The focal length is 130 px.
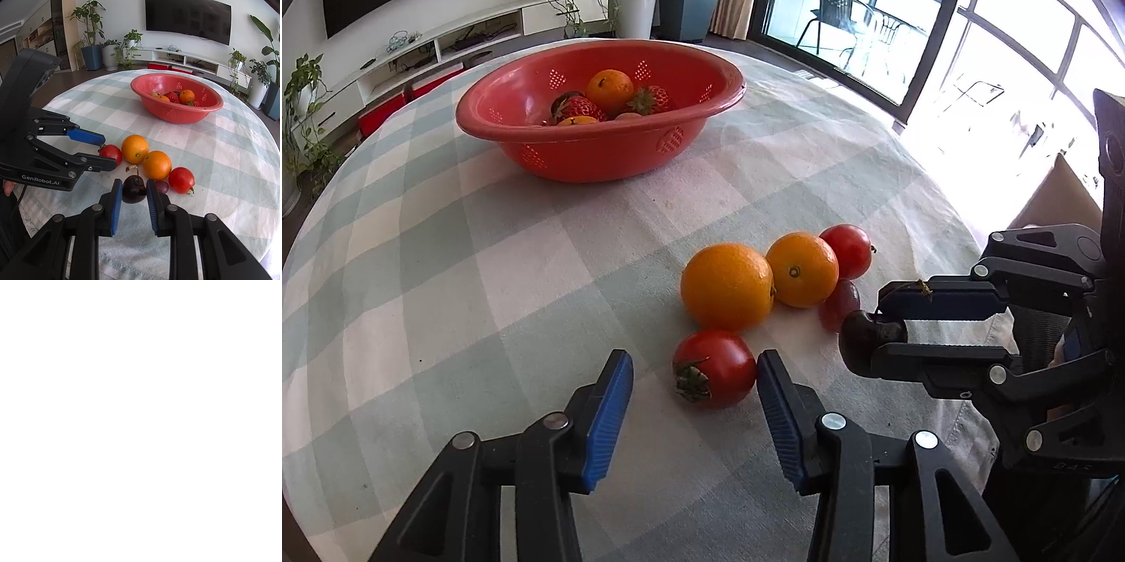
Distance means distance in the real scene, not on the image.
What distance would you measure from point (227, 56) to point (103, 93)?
7.258 ft

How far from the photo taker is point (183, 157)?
194 mm

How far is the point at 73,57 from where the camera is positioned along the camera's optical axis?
2.314 m

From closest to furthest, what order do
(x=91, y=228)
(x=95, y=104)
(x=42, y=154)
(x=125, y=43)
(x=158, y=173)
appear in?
(x=91, y=228) → (x=42, y=154) → (x=158, y=173) → (x=95, y=104) → (x=125, y=43)

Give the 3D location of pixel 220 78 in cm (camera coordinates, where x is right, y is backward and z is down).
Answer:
(135.9, -174.9, -106.4)

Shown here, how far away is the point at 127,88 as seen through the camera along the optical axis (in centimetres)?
37.3

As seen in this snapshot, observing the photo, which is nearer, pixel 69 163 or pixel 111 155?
pixel 69 163

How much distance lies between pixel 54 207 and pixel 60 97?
0.346 meters

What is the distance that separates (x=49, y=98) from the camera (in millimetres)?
1593

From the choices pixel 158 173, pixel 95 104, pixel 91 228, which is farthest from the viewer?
pixel 95 104

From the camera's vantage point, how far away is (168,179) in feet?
0.501

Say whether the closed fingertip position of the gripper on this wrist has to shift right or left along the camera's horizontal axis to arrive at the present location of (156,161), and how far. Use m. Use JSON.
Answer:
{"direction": "right", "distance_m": 0.024}

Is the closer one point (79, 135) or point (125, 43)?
point (79, 135)

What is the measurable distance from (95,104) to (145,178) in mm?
226

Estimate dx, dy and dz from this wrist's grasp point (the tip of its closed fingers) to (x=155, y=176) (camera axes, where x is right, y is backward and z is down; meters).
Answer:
(0.024, -0.024, -0.002)

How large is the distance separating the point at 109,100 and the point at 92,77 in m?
2.072

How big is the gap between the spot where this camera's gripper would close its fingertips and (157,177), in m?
0.035

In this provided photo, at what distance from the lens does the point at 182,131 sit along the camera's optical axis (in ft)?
0.773

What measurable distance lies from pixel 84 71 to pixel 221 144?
9.439 ft

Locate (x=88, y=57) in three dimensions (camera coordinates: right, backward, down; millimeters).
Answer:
(-970, -2057, -1616)

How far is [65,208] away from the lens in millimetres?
127

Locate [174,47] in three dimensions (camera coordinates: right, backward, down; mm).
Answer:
(583, -1731, -1540)

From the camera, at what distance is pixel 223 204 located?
0.135 meters

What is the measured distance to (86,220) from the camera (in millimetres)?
60

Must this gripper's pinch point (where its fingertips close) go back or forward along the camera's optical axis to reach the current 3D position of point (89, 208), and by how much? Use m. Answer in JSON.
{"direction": "back", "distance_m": 0.055}

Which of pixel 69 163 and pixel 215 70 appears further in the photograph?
pixel 215 70

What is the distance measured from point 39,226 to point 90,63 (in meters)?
2.738
